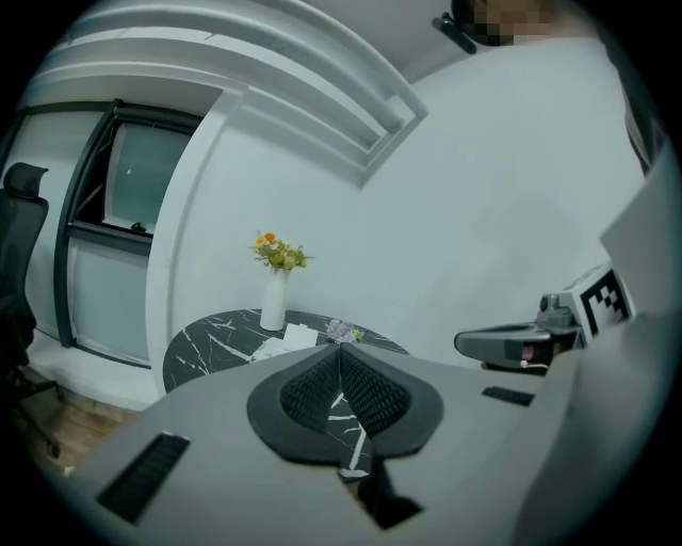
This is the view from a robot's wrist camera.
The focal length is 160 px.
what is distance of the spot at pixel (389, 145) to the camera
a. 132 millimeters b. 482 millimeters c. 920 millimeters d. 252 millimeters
c
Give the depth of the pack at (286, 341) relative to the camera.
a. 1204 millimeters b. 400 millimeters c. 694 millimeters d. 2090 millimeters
b
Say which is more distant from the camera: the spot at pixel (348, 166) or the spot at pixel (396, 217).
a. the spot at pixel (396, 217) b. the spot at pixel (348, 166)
b
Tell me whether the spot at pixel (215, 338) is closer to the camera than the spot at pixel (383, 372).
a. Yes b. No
b
